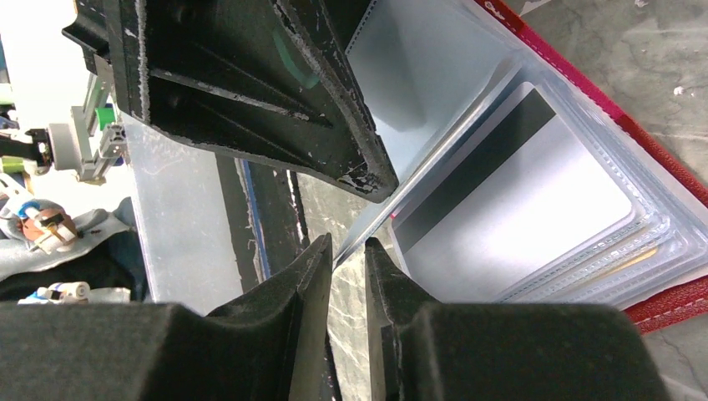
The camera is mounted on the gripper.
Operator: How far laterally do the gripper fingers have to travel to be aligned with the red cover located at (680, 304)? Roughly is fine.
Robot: Seen from the wrist camera, the red cover located at (680, 304) is offset from the fingertips by 10 centimeters to the right.
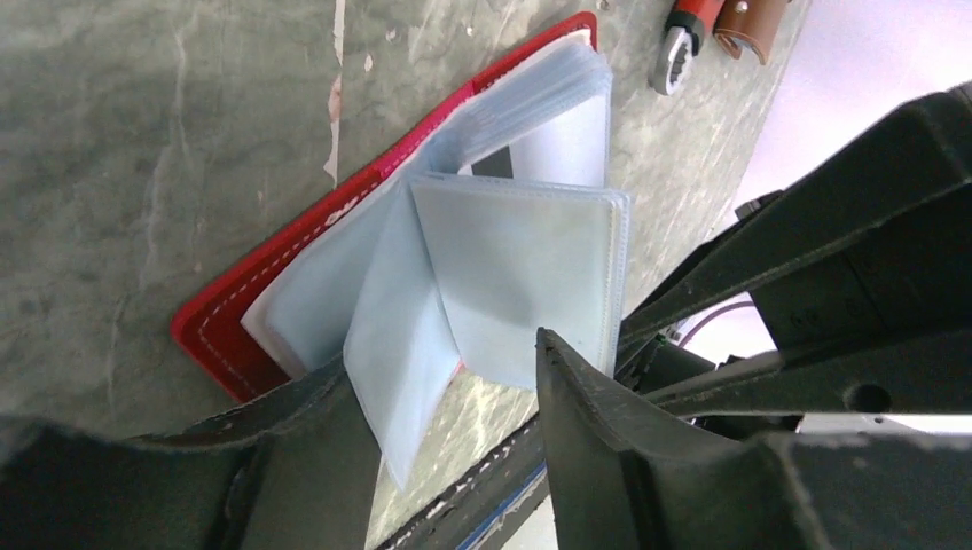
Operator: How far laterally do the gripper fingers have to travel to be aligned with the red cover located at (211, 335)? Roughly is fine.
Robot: Seen from the wrist camera, the red cover located at (211, 335) is offset from the fingertips by 5 centimeters to the left.
